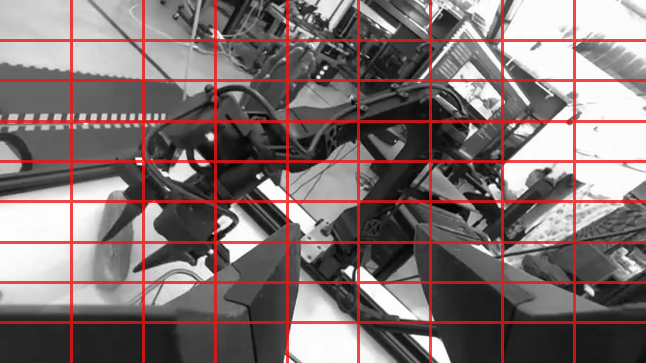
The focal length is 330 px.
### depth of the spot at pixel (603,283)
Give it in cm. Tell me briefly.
375.0cm, roughly.

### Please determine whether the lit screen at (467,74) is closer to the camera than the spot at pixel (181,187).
no

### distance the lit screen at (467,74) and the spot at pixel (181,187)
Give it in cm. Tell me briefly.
127.2cm or so.

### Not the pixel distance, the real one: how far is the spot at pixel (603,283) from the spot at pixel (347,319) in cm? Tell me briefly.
Somewhere around 453.8cm.

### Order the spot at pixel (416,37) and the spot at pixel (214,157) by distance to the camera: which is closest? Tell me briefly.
The spot at pixel (214,157) is closest.

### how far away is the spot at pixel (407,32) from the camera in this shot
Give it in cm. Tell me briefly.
Somewhere near 505.1cm.

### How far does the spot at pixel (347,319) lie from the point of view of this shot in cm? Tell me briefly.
I'd estimate 63.4cm.

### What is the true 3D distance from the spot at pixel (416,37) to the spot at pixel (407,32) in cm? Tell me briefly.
Roughly 16.4cm in a straight line.

